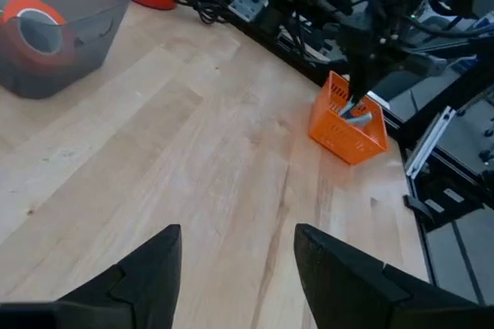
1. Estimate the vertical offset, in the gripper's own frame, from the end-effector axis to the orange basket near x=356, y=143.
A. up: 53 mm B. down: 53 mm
B.
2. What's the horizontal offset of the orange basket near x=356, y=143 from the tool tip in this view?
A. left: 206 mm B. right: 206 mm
B.
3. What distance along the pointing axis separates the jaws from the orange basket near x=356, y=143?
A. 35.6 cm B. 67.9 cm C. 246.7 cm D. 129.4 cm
A.
